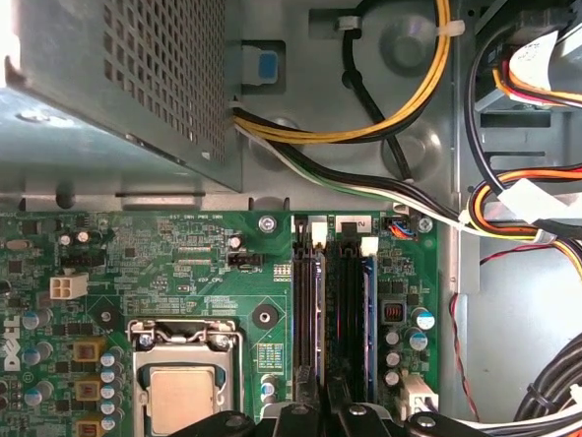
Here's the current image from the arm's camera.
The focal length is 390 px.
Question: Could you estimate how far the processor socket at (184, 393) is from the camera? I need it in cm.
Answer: approximately 17.6 cm

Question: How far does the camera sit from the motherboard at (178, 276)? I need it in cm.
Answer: approximately 18.3 cm

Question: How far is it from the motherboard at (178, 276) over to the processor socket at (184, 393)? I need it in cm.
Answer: approximately 5.3 cm

